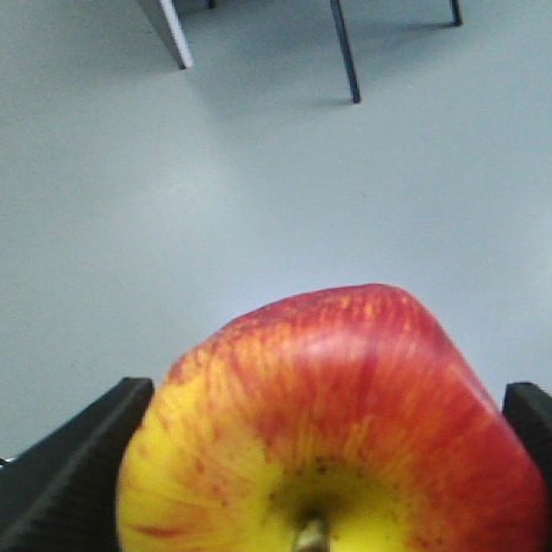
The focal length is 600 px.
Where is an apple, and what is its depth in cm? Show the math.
Position in the image: (324, 445)
Endpoints: (135, 434), (514, 434)
Apparent size = 514 - 135 = 379 px
True size: about 6.2 cm
Distance = focal length * true size / apparent size = 600 * 6.2 / 379 = 9.8 cm
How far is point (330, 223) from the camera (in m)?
1.309
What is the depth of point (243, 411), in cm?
9.5
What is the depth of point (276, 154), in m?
1.395
